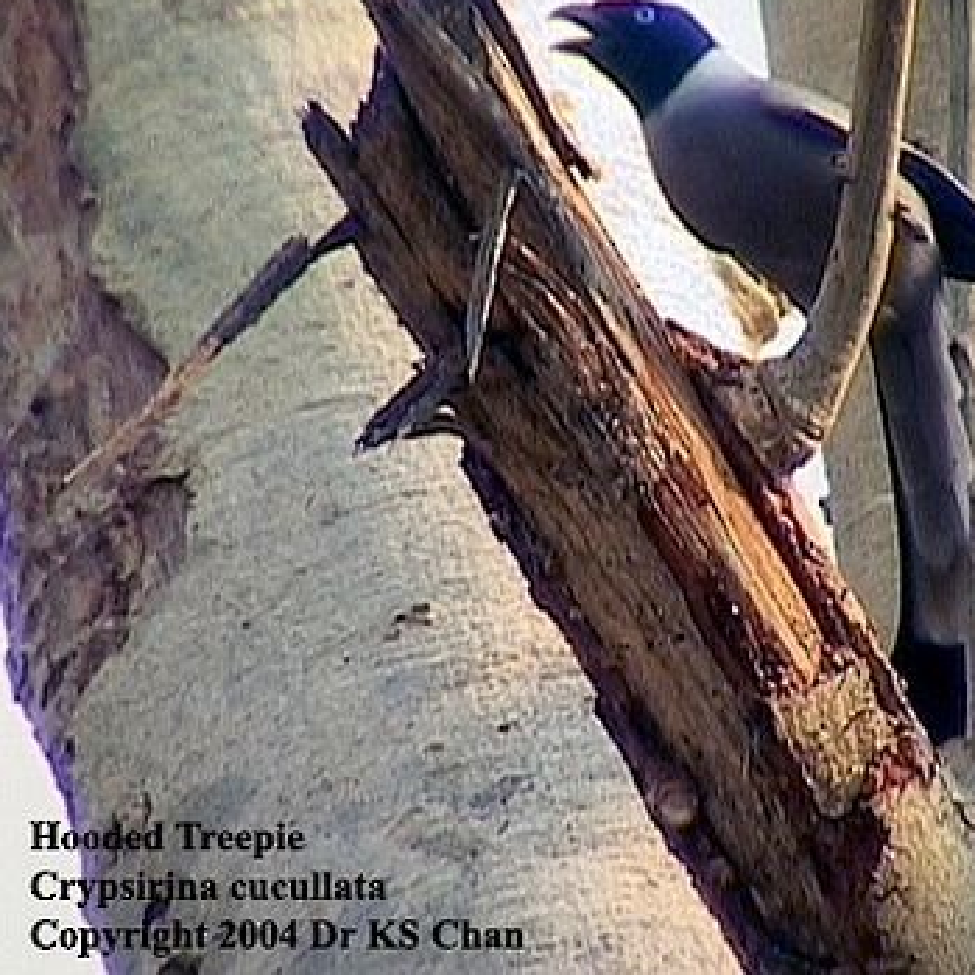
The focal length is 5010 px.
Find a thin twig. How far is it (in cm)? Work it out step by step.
Position in the image: (213, 347)
Endpoints: (65, 493), (345, 216)
Span in pixels = √((345 - 65)² + (493 - 216)²) = 394 px
Actual span ≈ 9.6 cm
Distance = focal length · actual span / span in pixels = 5010 · 9.6 / 394 = 122.1 cm
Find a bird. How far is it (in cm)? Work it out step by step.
Position in the image: (786, 238)
Endpoints: (674, 4), (965, 730)
Span in pixels = √((965 - 674)² + (730 - 4)²) = 782 px
Actual span ≈ 22.6 cm
Distance = focal length · actual span / span in pixels = 5010 · 22.6 / 782 = 144.8 cm
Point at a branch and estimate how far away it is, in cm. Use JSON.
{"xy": [649, 515], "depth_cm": 119.5}
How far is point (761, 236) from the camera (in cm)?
145.8
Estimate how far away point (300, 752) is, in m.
1.336
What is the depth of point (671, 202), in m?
1.478
